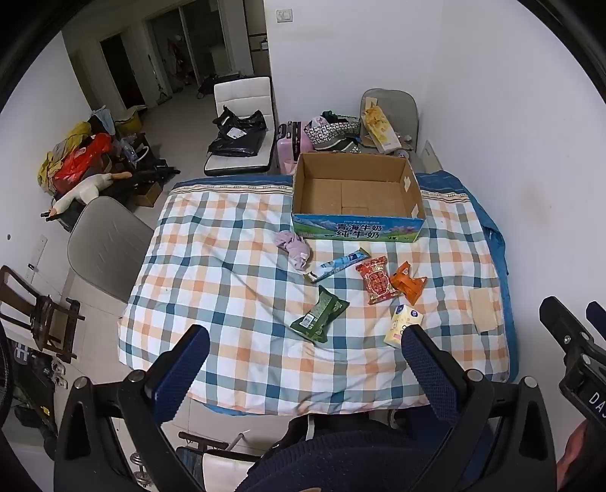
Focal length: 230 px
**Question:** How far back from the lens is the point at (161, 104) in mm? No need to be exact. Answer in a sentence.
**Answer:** In this image, the depth of the point at (161, 104) is roughly 3070 millimetres.

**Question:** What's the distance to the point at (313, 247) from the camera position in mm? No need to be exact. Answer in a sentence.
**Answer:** The camera is separated from the point at (313, 247) by 603 millimetres.

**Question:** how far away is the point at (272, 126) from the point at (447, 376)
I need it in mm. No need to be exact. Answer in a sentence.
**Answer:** The straight-line distance between the point at (447, 376) and the point at (272, 126) is 1655 millimetres.

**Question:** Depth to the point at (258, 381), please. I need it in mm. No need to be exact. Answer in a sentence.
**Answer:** From where the picture was taken, the point at (258, 381) is about 434 millimetres away.

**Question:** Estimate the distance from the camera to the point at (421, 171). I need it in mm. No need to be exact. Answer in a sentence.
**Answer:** The point at (421, 171) sits 1177 millimetres from the camera.

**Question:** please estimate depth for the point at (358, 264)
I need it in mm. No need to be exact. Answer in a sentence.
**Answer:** The depth of the point at (358, 264) is 572 millimetres.

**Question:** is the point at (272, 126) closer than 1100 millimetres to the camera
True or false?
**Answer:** false

